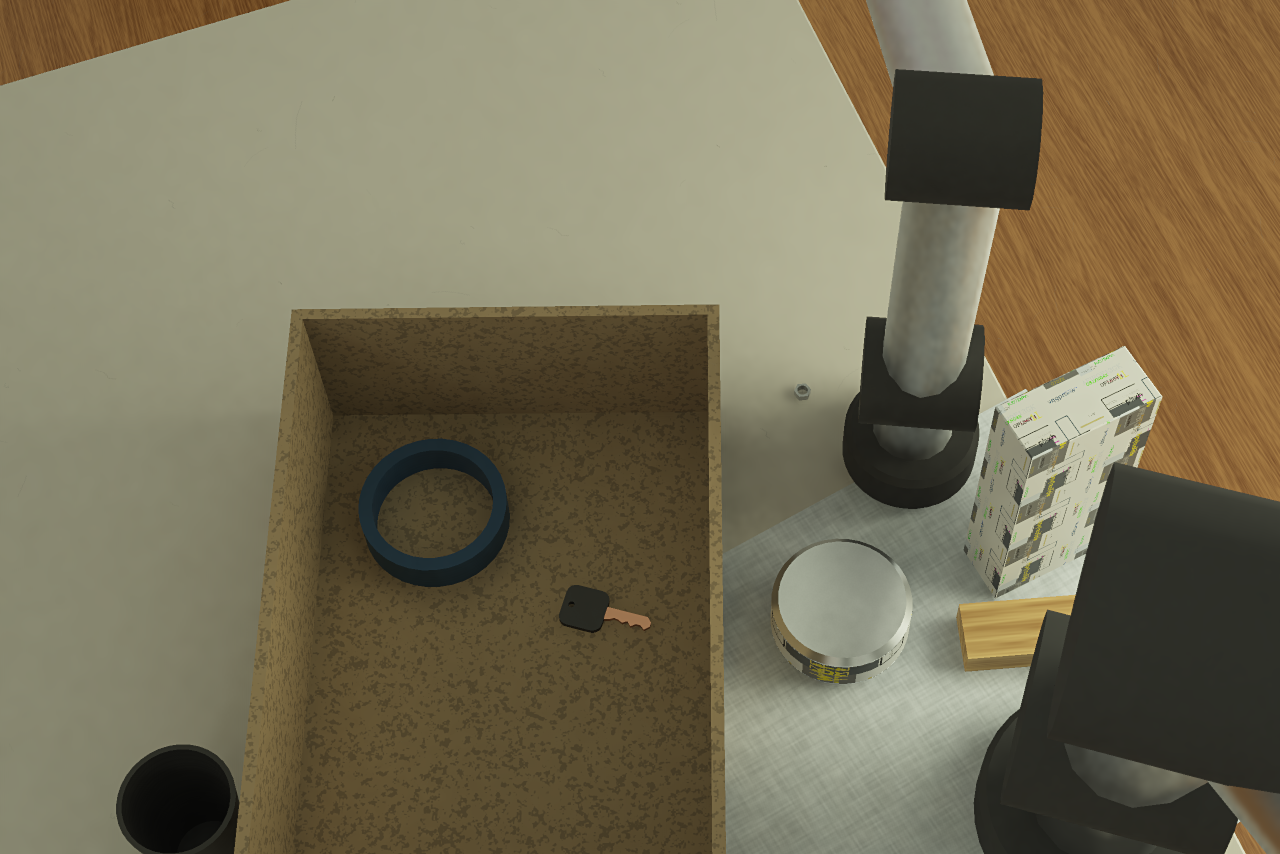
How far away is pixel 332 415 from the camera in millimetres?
1387

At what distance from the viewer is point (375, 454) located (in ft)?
4.508

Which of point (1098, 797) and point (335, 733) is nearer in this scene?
point (1098, 797)

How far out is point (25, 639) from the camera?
1321mm

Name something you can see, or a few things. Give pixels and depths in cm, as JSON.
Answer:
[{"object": "key", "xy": [594, 611], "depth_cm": 131.0}, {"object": "cup", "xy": [179, 803], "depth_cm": 122.6}]

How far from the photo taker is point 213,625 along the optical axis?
132.2 centimetres

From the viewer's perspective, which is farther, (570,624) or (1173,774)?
(570,624)

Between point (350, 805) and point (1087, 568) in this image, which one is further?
point (350, 805)

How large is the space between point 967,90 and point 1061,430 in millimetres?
236

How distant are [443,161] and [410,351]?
0.223m

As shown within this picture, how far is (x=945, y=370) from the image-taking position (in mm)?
1220

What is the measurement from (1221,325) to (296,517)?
1.408 metres

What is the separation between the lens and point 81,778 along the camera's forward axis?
127.5cm

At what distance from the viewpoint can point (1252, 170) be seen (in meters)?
2.473

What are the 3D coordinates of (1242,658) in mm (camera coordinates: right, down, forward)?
(209, 80, 736)

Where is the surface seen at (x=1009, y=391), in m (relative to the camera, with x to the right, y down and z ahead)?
(0.407, -0.039, 2.338)

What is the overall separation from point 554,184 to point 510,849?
480 millimetres

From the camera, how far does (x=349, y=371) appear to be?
52.79 inches
